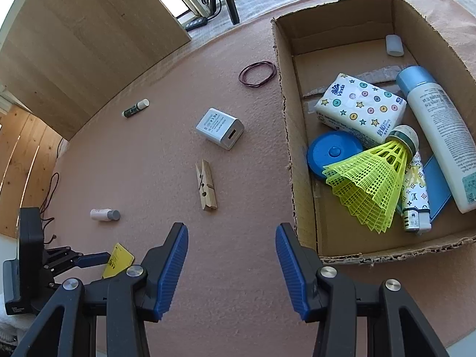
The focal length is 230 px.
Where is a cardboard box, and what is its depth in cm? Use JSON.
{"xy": [325, 41], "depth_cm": 23.3}
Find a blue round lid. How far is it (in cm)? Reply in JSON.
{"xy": [334, 146], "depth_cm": 17.7}
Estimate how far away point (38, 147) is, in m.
0.590
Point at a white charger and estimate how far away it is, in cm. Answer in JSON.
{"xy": [222, 128], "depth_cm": 24.6}
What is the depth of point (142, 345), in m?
0.045
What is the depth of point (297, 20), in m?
0.216
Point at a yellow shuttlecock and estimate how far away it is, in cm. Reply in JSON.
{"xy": [366, 181], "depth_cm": 11.4}
